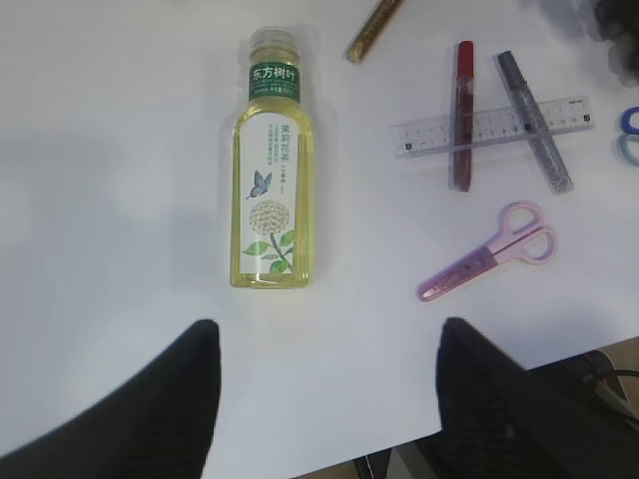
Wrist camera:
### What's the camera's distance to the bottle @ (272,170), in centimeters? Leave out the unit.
35.5

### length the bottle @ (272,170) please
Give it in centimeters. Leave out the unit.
20.1

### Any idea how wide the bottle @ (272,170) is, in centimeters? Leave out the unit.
6.2

